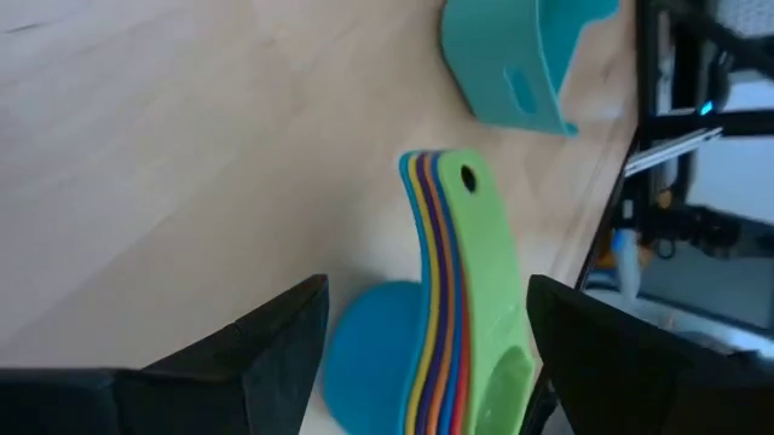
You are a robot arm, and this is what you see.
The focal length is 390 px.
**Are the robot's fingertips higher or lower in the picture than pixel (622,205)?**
lower

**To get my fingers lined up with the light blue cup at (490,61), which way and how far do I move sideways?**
0.041 metres to the right

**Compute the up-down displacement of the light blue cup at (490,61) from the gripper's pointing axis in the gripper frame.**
0.065 metres up

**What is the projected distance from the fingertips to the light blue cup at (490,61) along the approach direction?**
approximately 0.123 metres

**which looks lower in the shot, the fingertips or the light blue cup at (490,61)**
the fingertips

